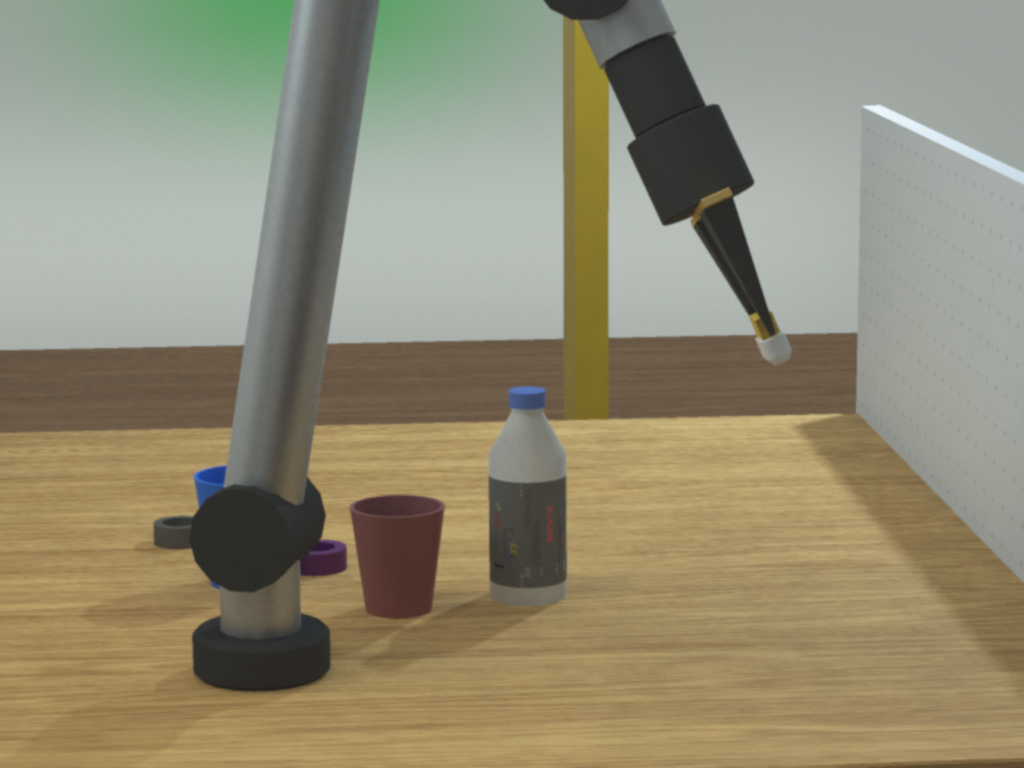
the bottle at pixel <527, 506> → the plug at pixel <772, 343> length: 0.4m
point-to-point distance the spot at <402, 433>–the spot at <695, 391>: 3.5m
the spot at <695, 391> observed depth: 6.4m
